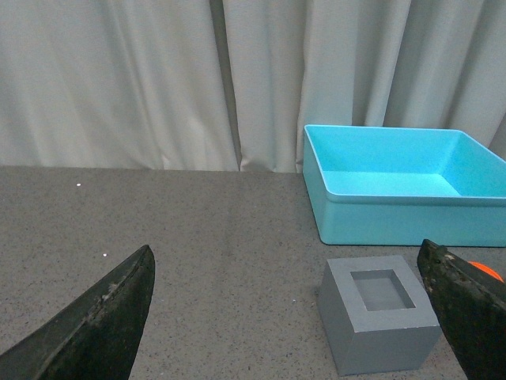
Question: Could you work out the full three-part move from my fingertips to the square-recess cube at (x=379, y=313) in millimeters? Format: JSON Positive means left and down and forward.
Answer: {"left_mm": -110, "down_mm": 178, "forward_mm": 122}

